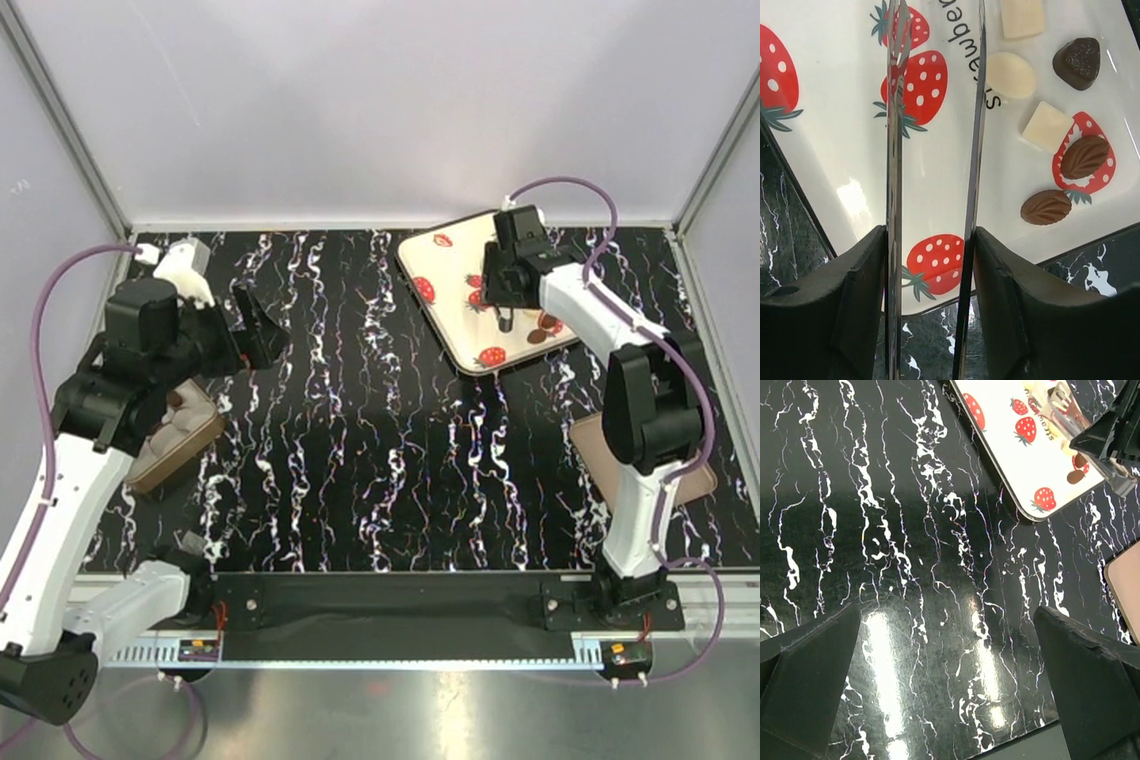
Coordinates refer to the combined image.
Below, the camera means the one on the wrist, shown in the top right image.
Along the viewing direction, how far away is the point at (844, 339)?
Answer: About 2.9 inches.
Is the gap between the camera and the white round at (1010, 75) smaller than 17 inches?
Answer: Yes.
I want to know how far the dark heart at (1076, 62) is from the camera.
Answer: About 8.4 inches.
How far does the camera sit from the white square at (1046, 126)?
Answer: About 8.5 inches.
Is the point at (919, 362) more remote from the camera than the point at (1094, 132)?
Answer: Yes.
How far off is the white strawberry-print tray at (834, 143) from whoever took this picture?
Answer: About 9.2 inches.
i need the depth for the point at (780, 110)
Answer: About 9.0 inches.
